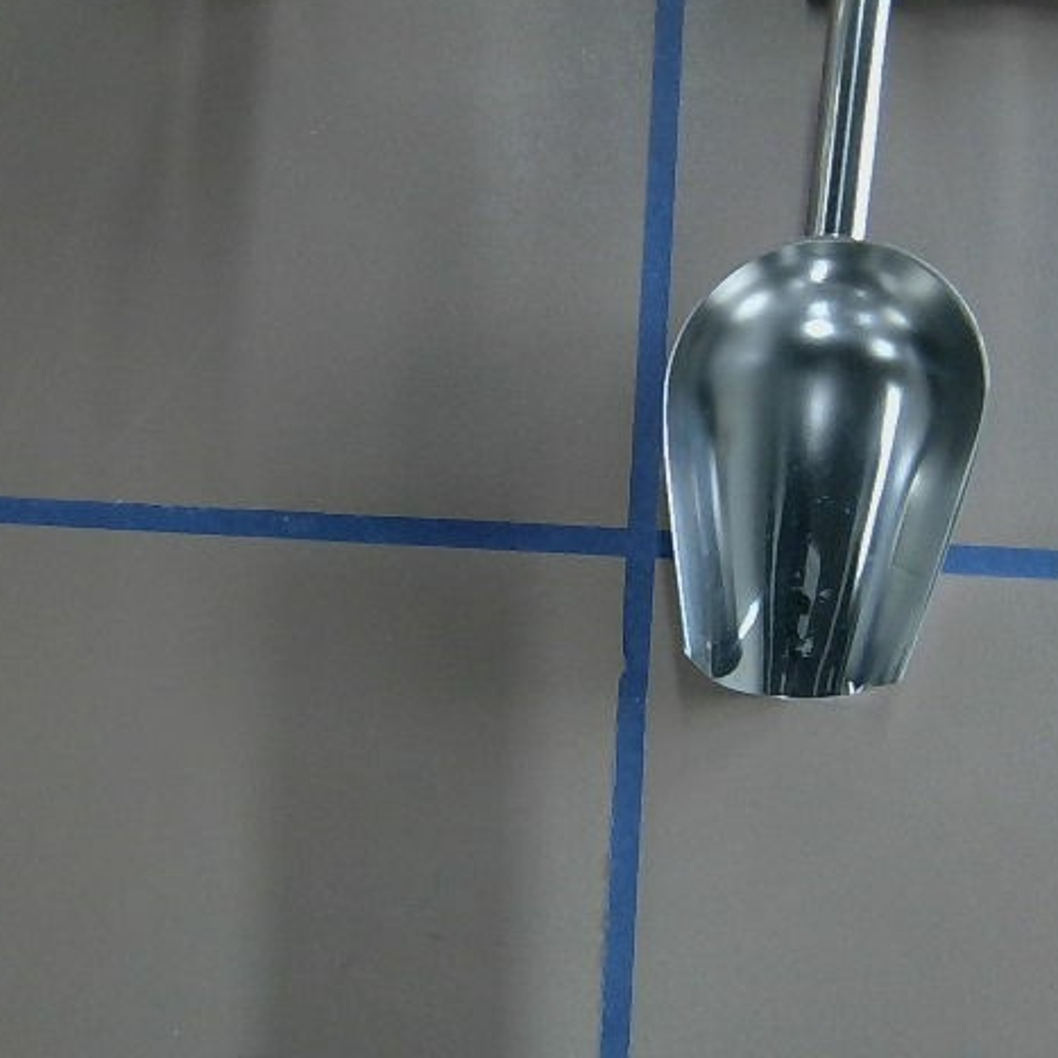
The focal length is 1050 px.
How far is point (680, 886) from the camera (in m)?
0.355
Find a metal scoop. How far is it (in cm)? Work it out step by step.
Pixel: (830, 372)
Endpoints: (698, 306), (984, 367)
Size in pixels = √((984 − 698)² + (367 − 306)²) = 292 px
Real size ≈ 8.8 cm
Depth = focal length × real size / size in pixels = 1050 × 8.8 / 292 = 31.6 cm
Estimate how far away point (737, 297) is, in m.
0.327
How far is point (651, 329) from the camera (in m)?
0.370
